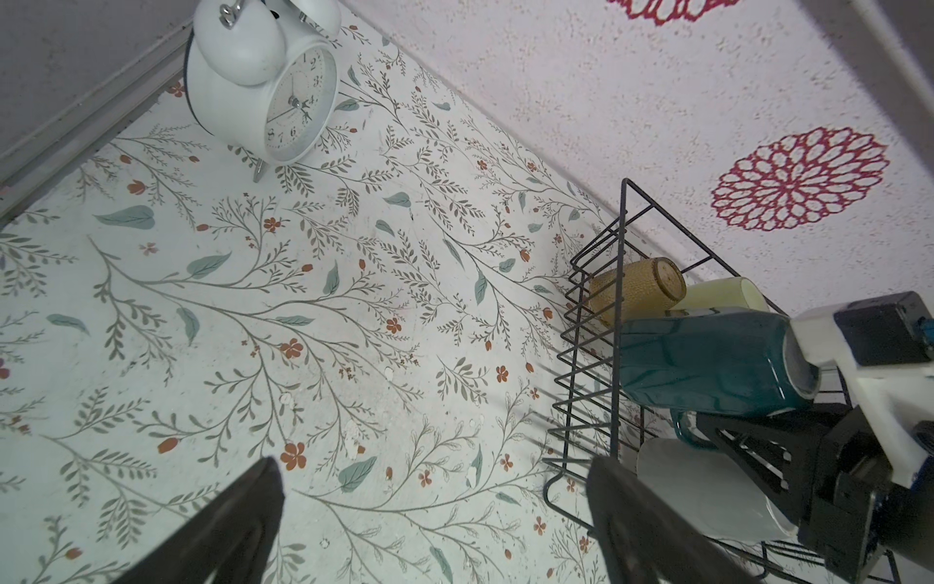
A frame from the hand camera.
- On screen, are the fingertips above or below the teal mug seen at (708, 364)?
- Below.
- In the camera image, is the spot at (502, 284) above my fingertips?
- Yes.
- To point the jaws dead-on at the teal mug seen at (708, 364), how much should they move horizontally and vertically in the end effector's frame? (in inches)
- Right 8.0 inches and down 2.9 inches.
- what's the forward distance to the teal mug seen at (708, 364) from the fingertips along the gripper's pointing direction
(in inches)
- 5.3 inches.
